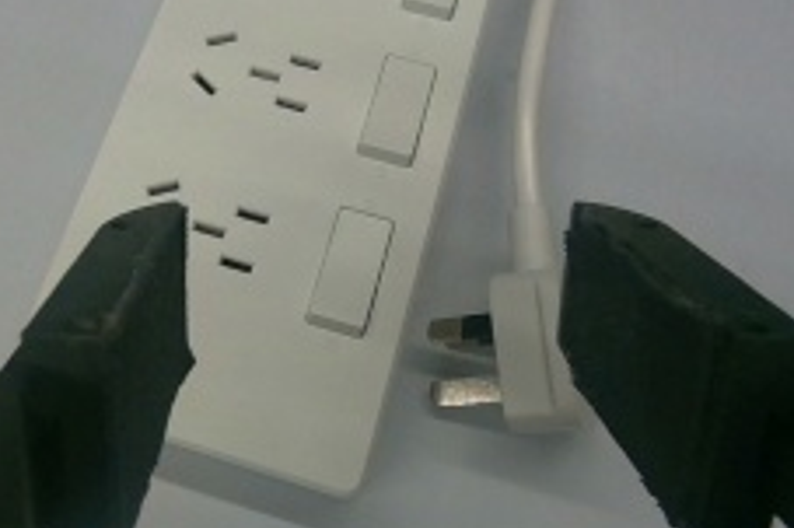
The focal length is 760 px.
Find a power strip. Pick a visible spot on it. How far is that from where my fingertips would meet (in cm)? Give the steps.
Where the fingertips would meet: at (366, 256), depth ≈ 11.2 cm
Power strip: at (285, 124), depth ≈ 19.2 cm
Ahead = object depth - fingertip depth = 19.2 - 11.2 = 8.0 cm
Right of the fingertips ≈ -1.4 cm
Down from the fingertips ≈ -2.9 cm
Total distance = √(ahead² + right² + down²) = √(8.0² + (-1.4)² + (-2.9)²) = 8.6 cm
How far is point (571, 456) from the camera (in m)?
0.19
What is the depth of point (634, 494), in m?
0.19
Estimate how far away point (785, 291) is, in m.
0.20
